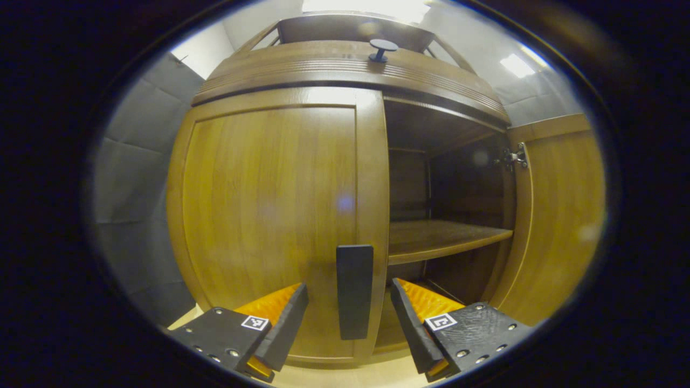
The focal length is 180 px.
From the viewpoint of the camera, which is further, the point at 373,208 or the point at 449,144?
the point at 449,144

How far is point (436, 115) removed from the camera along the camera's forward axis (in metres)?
0.231

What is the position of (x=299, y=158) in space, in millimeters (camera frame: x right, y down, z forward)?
(-48, -46, 178)

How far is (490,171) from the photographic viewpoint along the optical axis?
25.3cm

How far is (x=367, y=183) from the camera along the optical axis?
7.17 inches

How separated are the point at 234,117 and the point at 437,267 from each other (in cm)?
59.5

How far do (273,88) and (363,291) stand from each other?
11.54 inches

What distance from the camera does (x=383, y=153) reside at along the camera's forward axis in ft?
0.607

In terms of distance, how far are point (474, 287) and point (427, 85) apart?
1.511 ft

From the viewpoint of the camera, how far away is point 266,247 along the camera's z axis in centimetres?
17.2

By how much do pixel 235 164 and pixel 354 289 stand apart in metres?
0.196

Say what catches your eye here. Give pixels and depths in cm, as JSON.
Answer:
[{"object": "cabinet", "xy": [345, 70], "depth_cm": 17.9}, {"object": "dark handle", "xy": [353, 291], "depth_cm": 13.9}]

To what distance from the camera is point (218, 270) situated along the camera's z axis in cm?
16.1

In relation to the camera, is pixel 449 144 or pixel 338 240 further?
pixel 449 144

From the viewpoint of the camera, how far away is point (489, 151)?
0.822ft

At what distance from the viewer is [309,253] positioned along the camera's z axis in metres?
0.177

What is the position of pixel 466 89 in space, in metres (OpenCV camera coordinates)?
(0.225, -0.226, 0.198)

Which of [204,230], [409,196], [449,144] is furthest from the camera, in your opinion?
[409,196]
